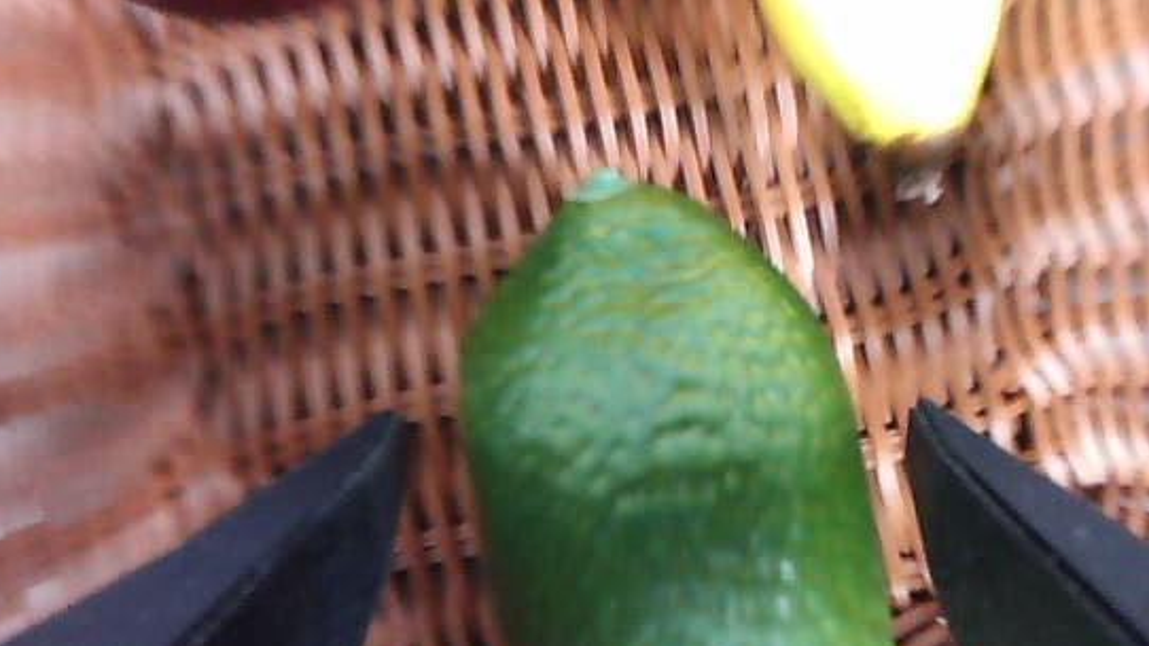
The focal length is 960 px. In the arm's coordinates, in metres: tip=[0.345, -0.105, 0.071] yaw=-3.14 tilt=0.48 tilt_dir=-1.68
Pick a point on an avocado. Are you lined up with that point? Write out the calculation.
Avocado: at (666, 479)
Where the gripper would land: (668, 433)
Offset right in the image ≈ -0.001 m
Offset up in the image ≈ -0.003 m
Image right, in the arm's axes = (cos(yaw), sin(yaw)) = (cos(-3.14), sin(-3.14)) = (-1.000, -0.002)
Image up, in the arm's axes = (-sin(yaw), cos(yaw)) = (0.002, -1.000)
Move = offset right * image right + offset up * image up = -0.001 * (-1.000, -0.002) + (-0.003) * (0.002, -1.000) = (0.001, 0.003) m
New position = tip + move = (0.345, -0.105) + (0.001, 0.003) = (0.346, -0.102) m
Length of the move = sqrt(0.001^2 + 0.003^2) = 0.003 m
Lined up (within 0.02 m)? 0.003 < 0.02, so yes
